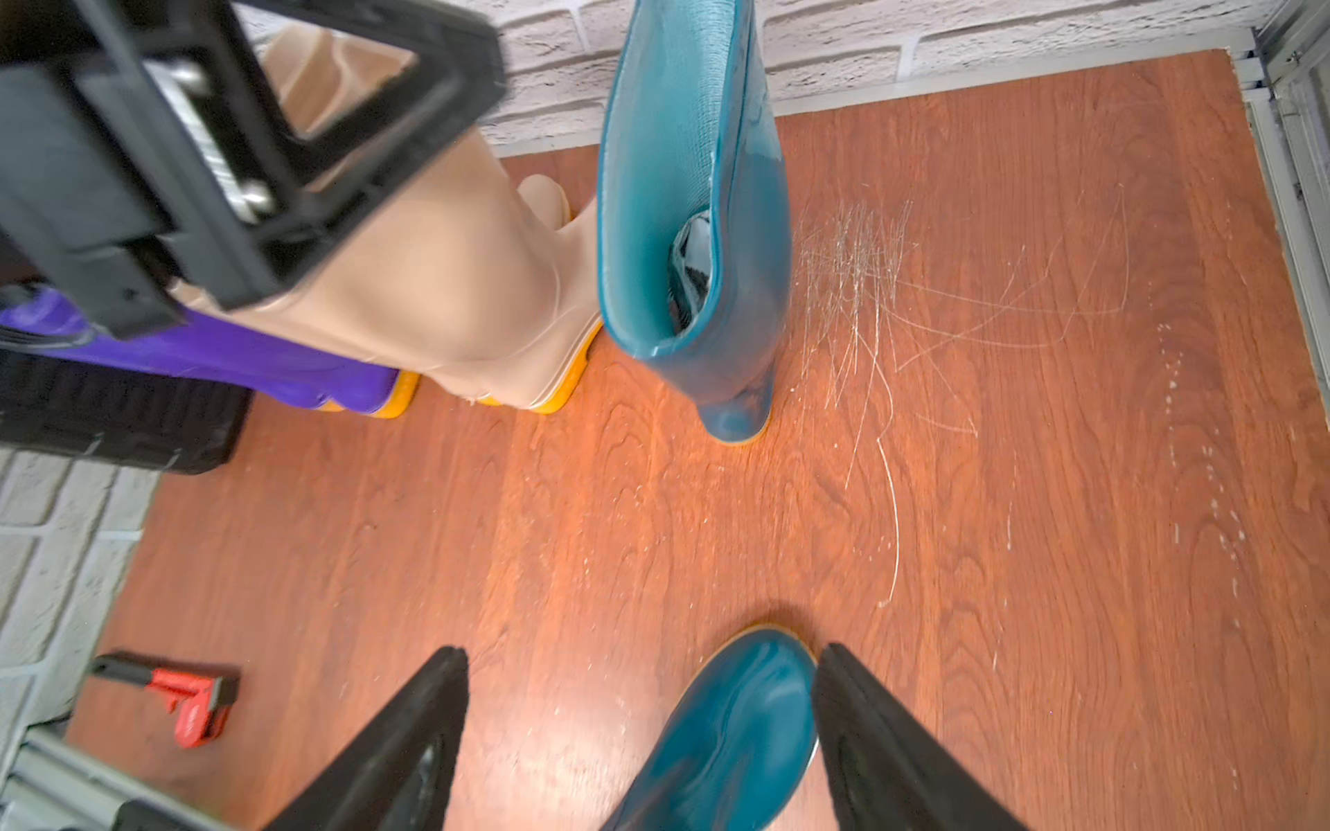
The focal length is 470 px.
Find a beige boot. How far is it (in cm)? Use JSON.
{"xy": [454, 292], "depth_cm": 30.0}
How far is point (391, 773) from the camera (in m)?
0.065
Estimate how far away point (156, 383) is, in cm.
50.9
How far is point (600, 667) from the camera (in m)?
0.382
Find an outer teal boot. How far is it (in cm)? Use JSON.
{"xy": [722, 771], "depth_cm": 30.3}
